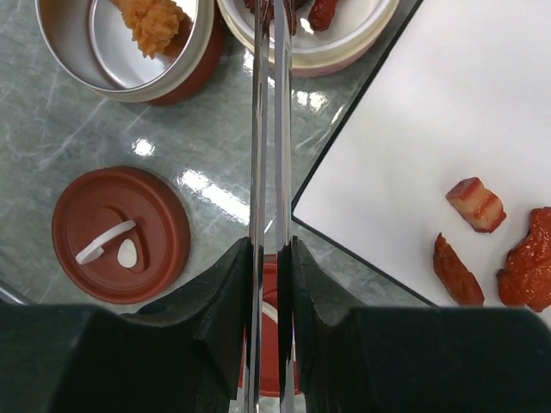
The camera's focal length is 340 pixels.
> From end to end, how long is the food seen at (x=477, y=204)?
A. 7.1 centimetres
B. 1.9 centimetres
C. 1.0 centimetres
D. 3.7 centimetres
D
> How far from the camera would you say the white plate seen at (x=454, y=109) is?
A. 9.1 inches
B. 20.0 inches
A
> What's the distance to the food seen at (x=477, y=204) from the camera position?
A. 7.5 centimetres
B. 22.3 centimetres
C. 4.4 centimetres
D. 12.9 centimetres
B
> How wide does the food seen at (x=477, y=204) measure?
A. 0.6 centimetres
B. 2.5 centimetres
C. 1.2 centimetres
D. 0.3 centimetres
B
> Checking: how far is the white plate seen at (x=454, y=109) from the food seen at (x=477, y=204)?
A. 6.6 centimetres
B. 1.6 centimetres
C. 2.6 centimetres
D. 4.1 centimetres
A
